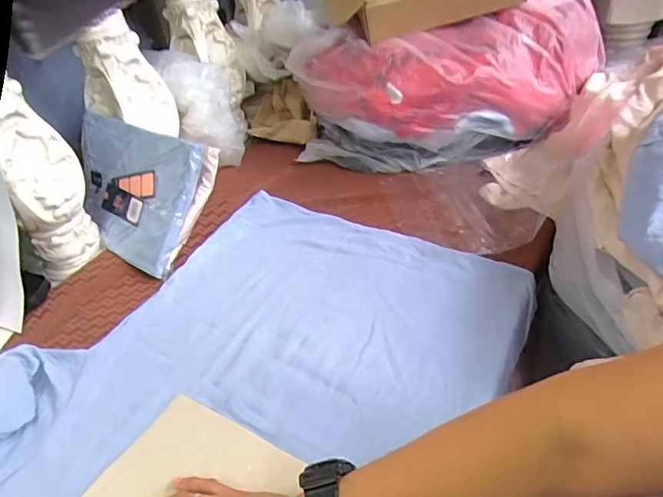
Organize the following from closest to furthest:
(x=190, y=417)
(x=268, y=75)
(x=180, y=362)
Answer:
(x=190, y=417), (x=180, y=362), (x=268, y=75)

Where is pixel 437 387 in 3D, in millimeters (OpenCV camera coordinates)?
(117, 153, 522)

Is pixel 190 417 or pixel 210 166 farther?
pixel 210 166

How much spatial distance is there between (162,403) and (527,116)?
0.718 meters

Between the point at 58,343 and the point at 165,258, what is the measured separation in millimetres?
179

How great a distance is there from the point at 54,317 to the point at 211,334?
0.814 ft

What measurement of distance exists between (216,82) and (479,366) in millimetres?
661

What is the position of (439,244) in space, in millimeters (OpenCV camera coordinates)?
(163, -6, 712)

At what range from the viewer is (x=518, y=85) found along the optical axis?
0.771 m

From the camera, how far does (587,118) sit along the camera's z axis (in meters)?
0.755

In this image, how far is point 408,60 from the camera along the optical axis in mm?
749

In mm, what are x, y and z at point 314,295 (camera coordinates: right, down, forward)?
(-24, 65, 665)

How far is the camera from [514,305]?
0.602 metres

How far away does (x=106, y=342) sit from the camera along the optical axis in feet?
2.012

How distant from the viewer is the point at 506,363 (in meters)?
0.539

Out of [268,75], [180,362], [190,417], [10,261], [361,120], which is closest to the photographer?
[190,417]

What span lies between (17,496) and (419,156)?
0.725 meters

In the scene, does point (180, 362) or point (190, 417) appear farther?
point (180, 362)

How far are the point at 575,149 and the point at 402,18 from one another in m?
0.378

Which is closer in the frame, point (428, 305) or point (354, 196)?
point (428, 305)

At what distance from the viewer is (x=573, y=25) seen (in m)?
0.802

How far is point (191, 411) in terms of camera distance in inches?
20.86

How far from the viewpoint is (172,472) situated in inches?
18.75
